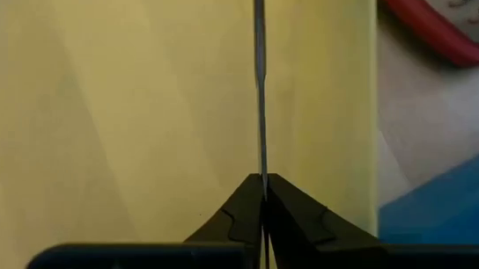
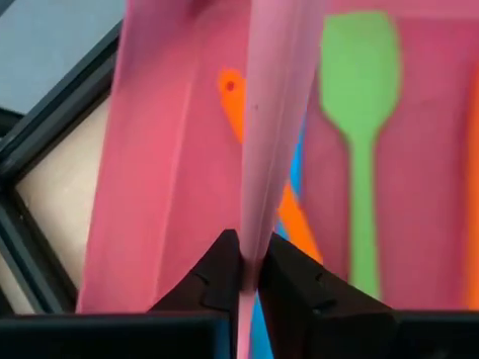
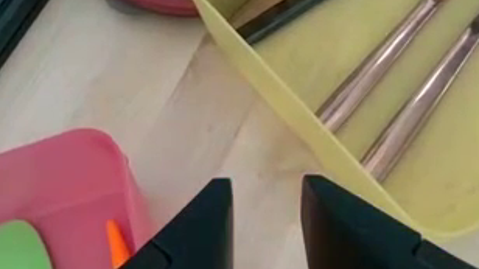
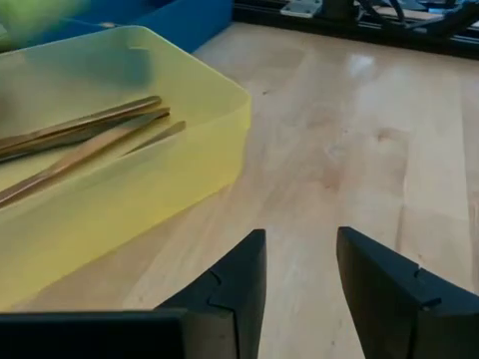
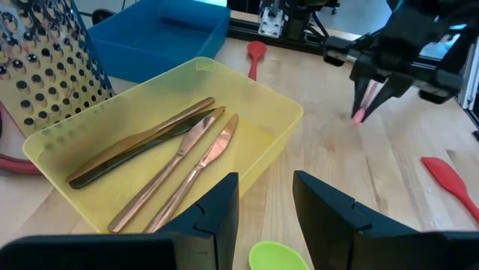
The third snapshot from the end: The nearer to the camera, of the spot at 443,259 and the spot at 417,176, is the spot at 443,259.
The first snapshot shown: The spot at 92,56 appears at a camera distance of 15.5 cm.
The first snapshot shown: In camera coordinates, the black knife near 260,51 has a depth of 16.7 cm.
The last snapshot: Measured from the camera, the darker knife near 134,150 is 31.4 cm away.
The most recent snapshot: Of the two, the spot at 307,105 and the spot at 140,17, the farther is the spot at 140,17.
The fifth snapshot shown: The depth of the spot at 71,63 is 25.3 cm.
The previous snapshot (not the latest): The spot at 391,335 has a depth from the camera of 6.6 cm.
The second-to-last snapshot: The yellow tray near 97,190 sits 17.7 cm from the camera.
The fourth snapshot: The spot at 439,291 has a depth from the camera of 6.0 cm.
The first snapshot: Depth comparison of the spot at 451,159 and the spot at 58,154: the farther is the spot at 451,159.
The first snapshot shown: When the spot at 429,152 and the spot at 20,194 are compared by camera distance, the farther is the spot at 429,152.
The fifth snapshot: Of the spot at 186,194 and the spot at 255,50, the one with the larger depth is the spot at 255,50.
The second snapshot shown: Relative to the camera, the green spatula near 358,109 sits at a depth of 17.8 cm.
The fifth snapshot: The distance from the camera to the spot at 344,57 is 37.0 cm.
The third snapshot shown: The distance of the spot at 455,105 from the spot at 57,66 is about 23.8 cm.
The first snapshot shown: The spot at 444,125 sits 17.1 cm from the camera.
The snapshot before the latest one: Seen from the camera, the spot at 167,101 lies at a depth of 32.6 cm.
